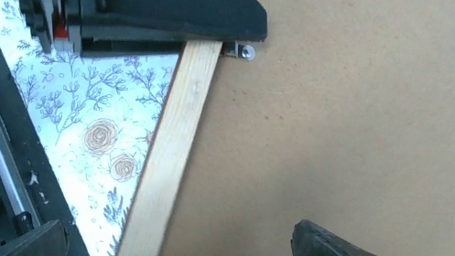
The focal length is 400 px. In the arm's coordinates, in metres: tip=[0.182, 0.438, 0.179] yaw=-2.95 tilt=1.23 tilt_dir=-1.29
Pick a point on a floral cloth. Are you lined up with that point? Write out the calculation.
Floral cloth: at (93, 99)
Going straight down, the gripper lands at: (190, 240)
Gap right in the picture ~ -0.127 m
Gap up in the picture ~ 0.172 m
Picture right, in the arm's axes = (cos(yaw), sin(yaw)) = (cos(-2.95), sin(-2.95)) = (-0.982, -0.190)
Picture up, in the arm's axes = (-sin(yaw), cos(yaw)) = (0.190, -0.982)
Move = gap right * picture right + gap up * picture up = -0.127 * (-0.982, -0.190) + 0.172 * (0.190, -0.982) = (0.157, -0.145) m
New position = tip + move = (0.182, 0.438) + (0.157, -0.145) = (0.339, 0.293) m
Distance to move = sqrt(0.157**2 + (-0.145)**2) = 0.214 m
Lined up (within 0.02 m)? 0.214 >= 0.02, so no
